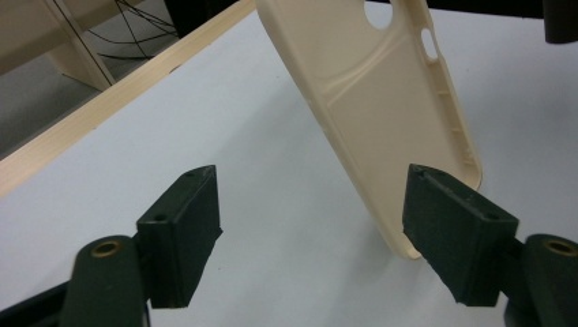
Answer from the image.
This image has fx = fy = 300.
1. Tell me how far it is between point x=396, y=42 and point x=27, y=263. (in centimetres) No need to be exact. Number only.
32
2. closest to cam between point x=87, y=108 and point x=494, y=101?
point x=494, y=101
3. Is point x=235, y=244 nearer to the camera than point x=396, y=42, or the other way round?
point x=396, y=42
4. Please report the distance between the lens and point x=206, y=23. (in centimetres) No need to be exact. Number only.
53
